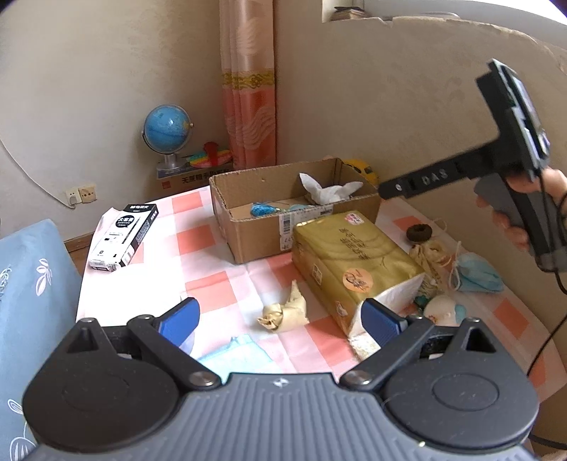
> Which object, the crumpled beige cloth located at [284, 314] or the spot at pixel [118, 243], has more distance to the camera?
spot at pixel [118, 243]
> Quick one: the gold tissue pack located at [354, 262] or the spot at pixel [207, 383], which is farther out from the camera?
gold tissue pack located at [354, 262]
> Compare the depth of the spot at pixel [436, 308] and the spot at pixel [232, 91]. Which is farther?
spot at pixel [232, 91]
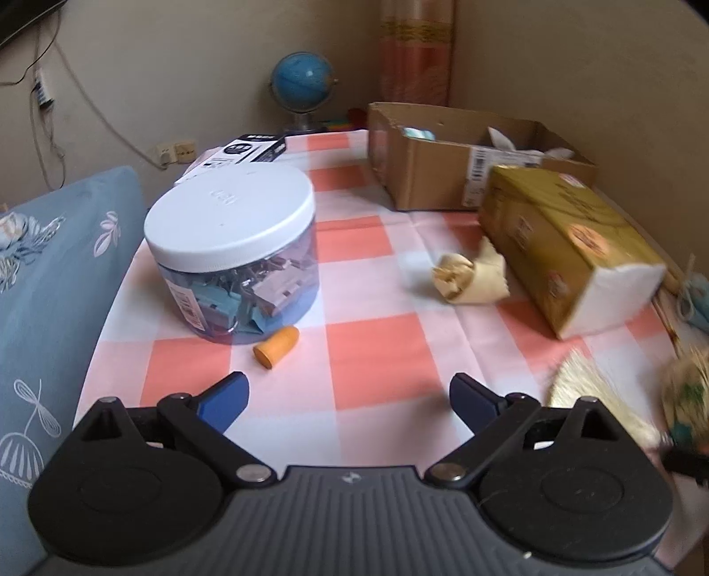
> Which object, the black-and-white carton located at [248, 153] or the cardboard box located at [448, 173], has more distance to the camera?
black-and-white carton
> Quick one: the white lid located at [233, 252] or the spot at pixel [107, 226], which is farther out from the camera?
spot at pixel [107, 226]
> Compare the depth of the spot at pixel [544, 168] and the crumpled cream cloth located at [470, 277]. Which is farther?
spot at pixel [544, 168]
